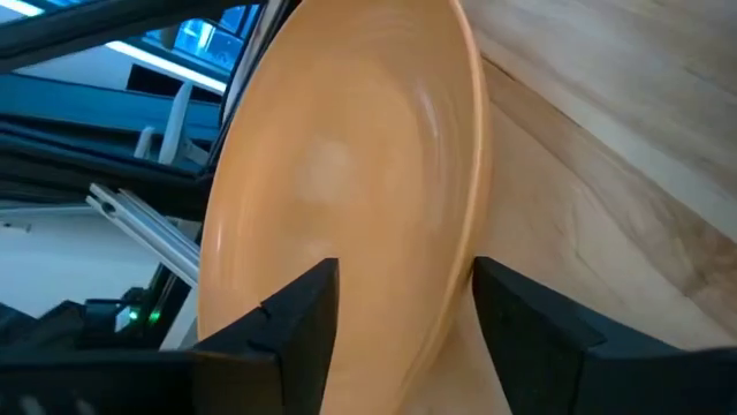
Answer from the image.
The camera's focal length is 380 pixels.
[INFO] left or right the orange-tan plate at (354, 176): Left.
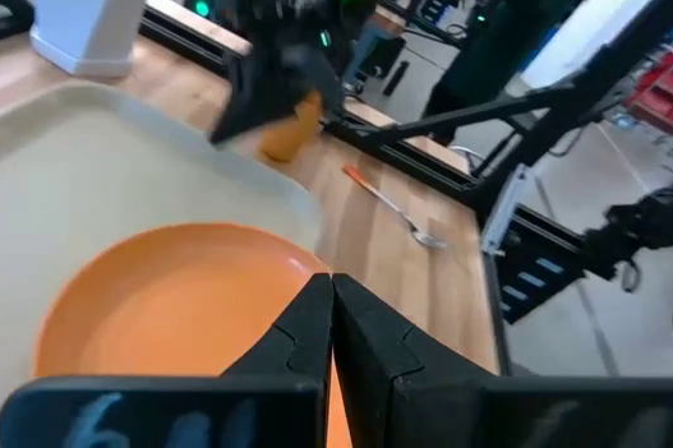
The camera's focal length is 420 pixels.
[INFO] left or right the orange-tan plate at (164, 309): Left.
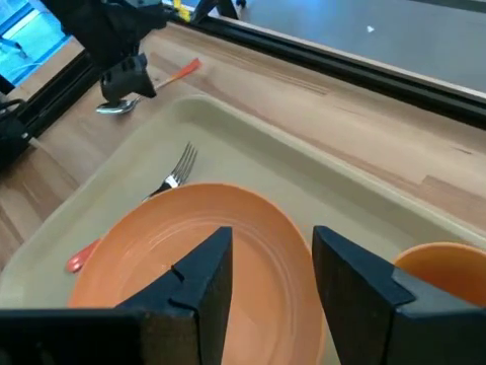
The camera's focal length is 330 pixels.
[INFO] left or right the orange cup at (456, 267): Right.
